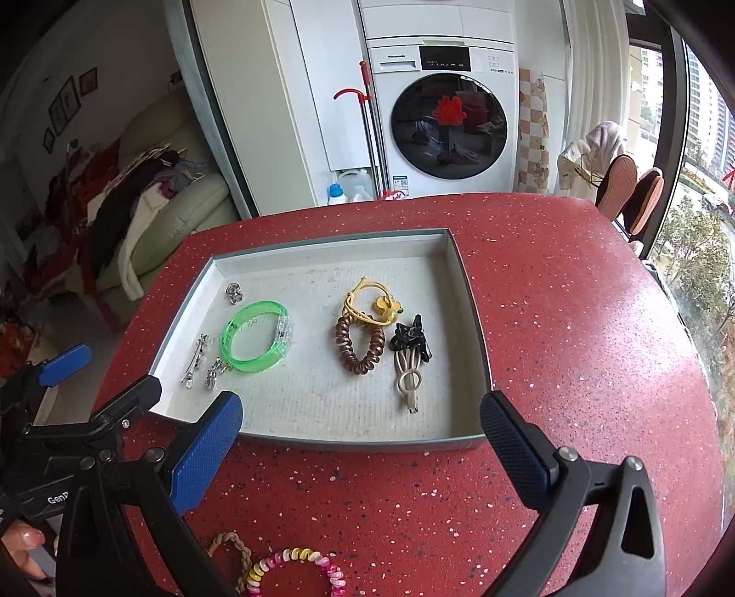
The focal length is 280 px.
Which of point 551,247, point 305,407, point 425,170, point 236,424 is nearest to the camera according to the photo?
point 236,424

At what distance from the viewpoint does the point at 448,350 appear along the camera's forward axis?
0.223 metres

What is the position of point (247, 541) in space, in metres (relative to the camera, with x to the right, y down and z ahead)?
(-0.082, 0.166, 0.143)

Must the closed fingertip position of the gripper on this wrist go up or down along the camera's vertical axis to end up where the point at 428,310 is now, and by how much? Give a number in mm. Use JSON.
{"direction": "up", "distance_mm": 39}

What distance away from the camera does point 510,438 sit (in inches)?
3.08

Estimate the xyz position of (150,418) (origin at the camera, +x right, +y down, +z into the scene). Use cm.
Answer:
(-21.9, 11.0, 22.1)

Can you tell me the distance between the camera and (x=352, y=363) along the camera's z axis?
21.7 cm

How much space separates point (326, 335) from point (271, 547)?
18.5cm

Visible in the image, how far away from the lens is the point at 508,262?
0.281 metres

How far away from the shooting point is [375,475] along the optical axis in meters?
0.171

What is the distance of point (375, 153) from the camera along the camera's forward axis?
952mm

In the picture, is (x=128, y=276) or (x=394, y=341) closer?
(x=394, y=341)

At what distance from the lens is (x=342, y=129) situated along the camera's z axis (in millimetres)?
1047

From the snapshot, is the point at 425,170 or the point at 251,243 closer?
the point at 251,243

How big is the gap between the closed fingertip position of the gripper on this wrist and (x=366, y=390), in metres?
0.085

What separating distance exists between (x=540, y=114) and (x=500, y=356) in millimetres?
1293

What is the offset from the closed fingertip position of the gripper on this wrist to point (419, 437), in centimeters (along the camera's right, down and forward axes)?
(4.1, 5.0, 5.2)

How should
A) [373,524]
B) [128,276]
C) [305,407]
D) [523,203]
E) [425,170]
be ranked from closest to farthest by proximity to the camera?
[373,524], [305,407], [523,203], [128,276], [425,170]

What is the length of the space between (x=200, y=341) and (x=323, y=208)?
0.275 m

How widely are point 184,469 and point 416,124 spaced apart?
4.084ft

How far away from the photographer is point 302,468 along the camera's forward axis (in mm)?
181

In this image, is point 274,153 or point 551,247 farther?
point 274,153

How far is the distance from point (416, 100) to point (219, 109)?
750 millimetres

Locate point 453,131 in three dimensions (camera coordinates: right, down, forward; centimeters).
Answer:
(38.6, -75.5, 94.5)

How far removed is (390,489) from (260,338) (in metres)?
0.179

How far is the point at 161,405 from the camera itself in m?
0.218

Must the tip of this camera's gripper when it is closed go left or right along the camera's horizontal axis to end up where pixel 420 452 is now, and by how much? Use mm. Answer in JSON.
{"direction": "right", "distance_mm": 41}
